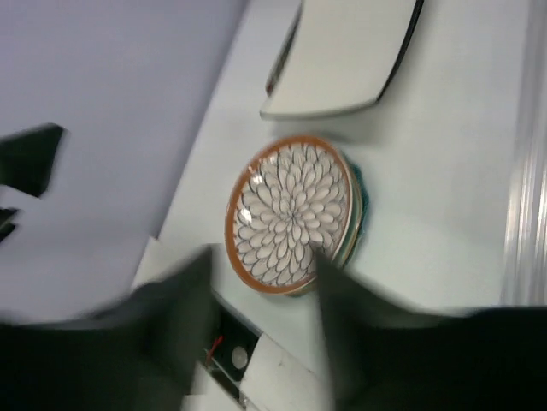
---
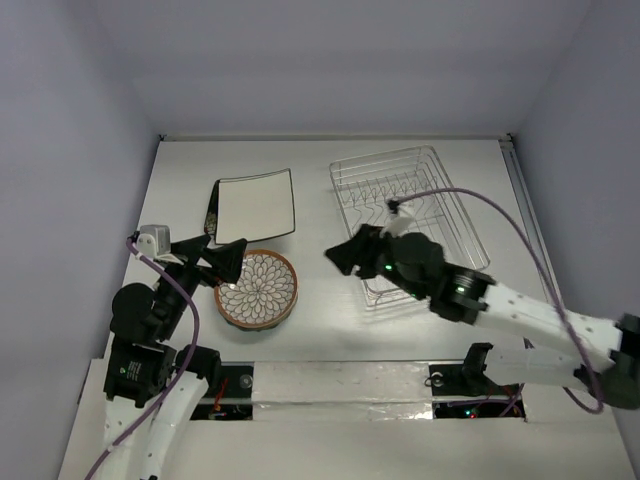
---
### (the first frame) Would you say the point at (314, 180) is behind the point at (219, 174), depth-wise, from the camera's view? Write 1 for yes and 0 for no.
0

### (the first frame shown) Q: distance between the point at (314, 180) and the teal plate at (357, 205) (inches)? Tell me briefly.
Best guess: 3.1 in.

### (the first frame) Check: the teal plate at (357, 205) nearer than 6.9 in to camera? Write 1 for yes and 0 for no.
0

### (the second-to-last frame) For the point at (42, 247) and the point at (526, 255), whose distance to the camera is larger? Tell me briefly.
Farther: the point at (42, 247)

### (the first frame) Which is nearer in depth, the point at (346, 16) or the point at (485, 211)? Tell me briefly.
The point at (485, 211), by the look of it.

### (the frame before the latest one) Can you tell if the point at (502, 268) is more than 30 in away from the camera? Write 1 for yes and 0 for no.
0

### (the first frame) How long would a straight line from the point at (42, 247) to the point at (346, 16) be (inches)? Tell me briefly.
I'd say 24.3 in.

